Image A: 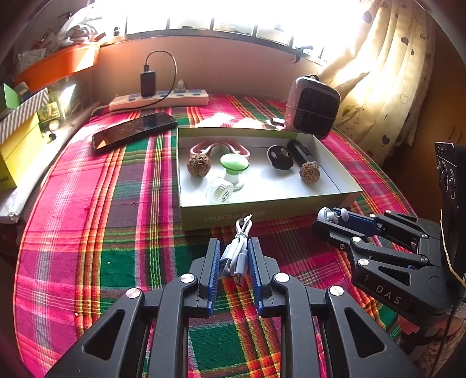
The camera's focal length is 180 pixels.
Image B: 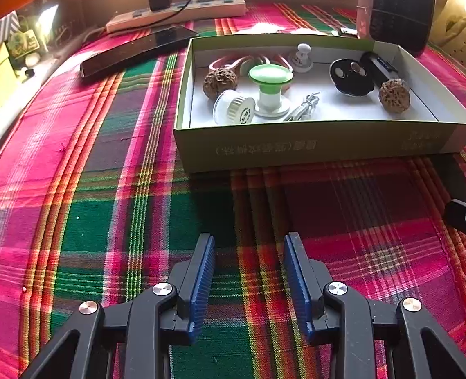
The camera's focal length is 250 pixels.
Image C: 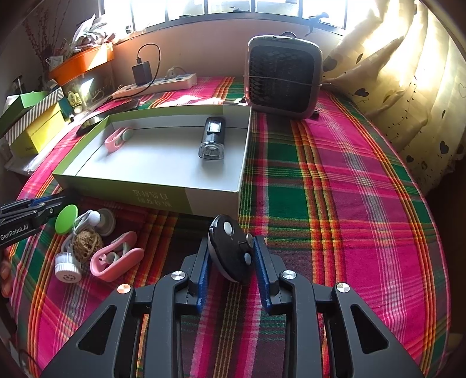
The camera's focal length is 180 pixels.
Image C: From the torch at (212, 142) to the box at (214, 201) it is 79 millimeters.
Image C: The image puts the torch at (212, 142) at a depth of 182 millimeters.
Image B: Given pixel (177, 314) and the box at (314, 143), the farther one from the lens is the box at (314, 143).
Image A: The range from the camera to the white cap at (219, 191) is 174 millimeters.
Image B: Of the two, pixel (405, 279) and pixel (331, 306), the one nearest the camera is pixel (331, 306).
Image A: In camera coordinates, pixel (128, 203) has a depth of 177 millimeters.
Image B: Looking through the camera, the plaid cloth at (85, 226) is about 140 millimeters away.
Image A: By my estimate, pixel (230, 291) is 136 millimeters from the camera.
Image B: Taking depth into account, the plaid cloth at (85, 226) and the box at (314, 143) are 152 millimeters apart.
